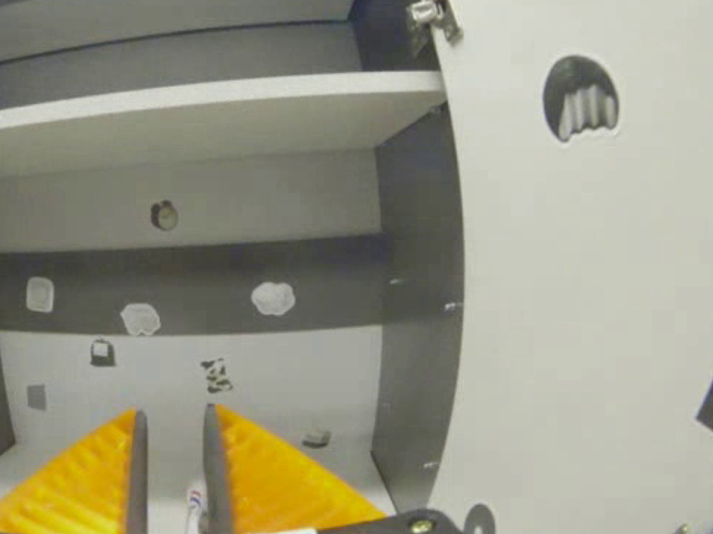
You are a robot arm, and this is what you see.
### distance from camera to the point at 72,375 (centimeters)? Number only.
50.0

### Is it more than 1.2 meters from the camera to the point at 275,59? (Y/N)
N

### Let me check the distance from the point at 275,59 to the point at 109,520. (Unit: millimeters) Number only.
564

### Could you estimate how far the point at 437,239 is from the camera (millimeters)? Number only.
377

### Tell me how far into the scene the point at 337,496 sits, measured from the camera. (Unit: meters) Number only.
0.101

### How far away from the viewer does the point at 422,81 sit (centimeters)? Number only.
29.2

